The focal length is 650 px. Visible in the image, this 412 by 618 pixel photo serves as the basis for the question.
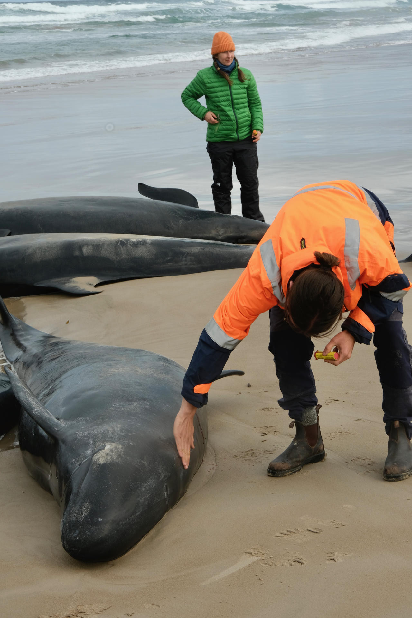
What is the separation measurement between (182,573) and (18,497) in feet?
3.98

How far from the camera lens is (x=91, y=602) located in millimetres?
2504

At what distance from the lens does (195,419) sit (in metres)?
3.76

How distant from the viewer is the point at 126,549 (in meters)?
2.84

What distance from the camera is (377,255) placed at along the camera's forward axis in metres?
2.88

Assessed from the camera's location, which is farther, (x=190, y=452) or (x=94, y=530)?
(x=190, y=452)

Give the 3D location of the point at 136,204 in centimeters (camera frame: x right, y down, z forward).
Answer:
(-90, -136, 848)

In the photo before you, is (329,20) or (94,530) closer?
(94,530)

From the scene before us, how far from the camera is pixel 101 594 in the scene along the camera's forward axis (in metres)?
2.55

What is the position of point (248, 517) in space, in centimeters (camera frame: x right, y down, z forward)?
(19, 96, 301)

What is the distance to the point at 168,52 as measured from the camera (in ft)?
99.1

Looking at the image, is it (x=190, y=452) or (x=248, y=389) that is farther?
(x=248, y=389)

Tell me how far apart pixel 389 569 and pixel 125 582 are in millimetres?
1047

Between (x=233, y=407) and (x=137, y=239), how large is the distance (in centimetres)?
375

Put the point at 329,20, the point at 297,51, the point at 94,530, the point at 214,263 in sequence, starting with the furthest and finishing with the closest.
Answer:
the point at 329,20, the point at 297,51, the point at 214,263, the point at 94,530

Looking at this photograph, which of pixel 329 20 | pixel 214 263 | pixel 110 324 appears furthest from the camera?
pixel 329 20

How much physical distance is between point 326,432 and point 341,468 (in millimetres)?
465

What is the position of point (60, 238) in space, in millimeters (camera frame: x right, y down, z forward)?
(-1677, -813, 7543)

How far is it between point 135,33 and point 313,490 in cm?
3729

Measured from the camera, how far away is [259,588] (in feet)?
8.13

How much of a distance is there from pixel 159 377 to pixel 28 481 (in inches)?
36.7

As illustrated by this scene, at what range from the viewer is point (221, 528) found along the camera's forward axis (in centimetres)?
295

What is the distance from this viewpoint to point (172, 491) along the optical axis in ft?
10.4
